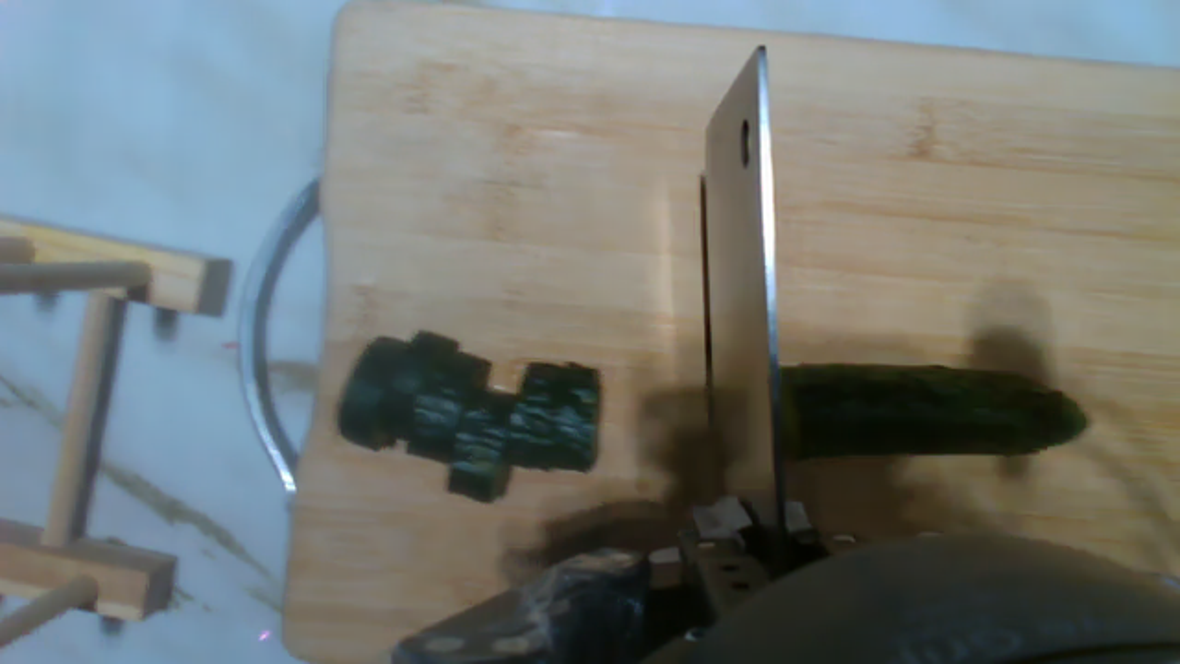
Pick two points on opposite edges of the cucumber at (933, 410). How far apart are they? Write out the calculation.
Actual size ≈ 2.8 cm
Endpoints: (933, 366), (933, 452)
Size in pixels = 452 − 366 = 86 px
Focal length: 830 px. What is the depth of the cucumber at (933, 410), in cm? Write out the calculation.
Depth = focal length × actual size ÷ size in pixels = 830 × 2.8 ÷ 86 = 27.0 cm
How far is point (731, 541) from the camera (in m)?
0.15
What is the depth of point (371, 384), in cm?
25.8
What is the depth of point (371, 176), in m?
0.29
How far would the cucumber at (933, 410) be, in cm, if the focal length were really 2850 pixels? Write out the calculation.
Depth = focal length × actual size ÷ size in pixels = 2850 × 2.8 ÷ 86 = 92.8 cm
